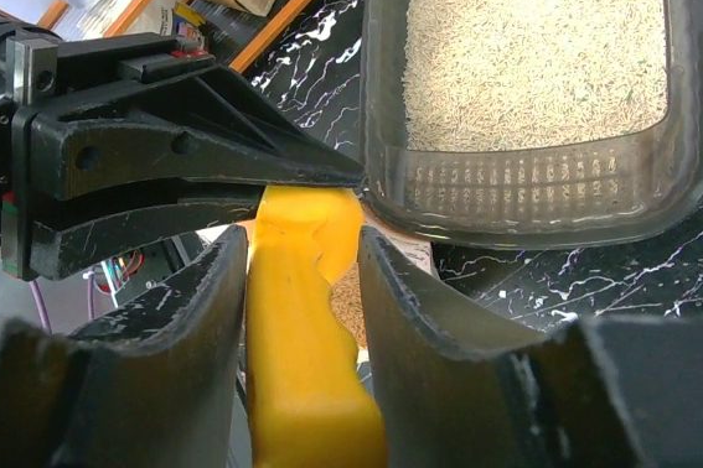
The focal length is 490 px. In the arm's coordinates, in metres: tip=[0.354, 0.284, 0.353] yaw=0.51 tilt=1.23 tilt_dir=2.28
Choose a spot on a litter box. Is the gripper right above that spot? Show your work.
Litter box: pixel (613, 190)
Where the gripper would land: (497, 296)
Gap right in the picture ≈ 0.098 m
Gap up in the picture ≈ 0.063 m
Picture right, in the arm's axes = (cos(yaw), sin(yaw)) = (cos(0.51), sin(0.51)) = (0.873, 0.488)
Picture up, in the arm's axes = (-sin(yaw), cos(yaw)) = (-0.488, 0.873)
Move = gap right · picture right + gap up · picture up = 0.098 · (0.873, 0.488) + 0.063 · (-0.488, 0.873) = (0.055, 0.103) m
Target = tip + move = (0.354, 0.284) + (0.055, 0.103) = (0.409, 0.387) m
Distance to move = √(0.055² + 0.103²) = 0.117 m
Lined up (within 0.02 m)? 0.117 ≥ 0.02, so no
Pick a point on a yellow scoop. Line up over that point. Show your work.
Yellow scoop: pixel (313, 417)
Where the gripper would land: (497, 296)
Gap right in the picture ≈ 0.031 m (measured in the arm's xy plane; from this camera angle, the point appears left of the landing spot)
Gap up in the picture ≈ -0.040 m
Picture right, in the arm's axes = (cos(yaw), sin(yaw)) = (cos(0.51), sin(0.51)) = (0.873, 0.488)
Picture up, in the arm's axes = (-sin(yaw), cos(yaw)) = (-0.488, 0.873)
Move = gap right · picture right + gap up · picture up = 0.031 · (0.873, 0.488) + (-0.040) · (-0.488, 0.873) = (0.047, -0.020) m
Target = tip + move = (0.354, 0.284) + (0.047, -0.020) = (0.401, 0.264) m
Distance to move = √(0.047² + (-0.020)²) = 0.051 m
Lined up already (within 0.02 m)? 0.051 ≥ 0.02, so no
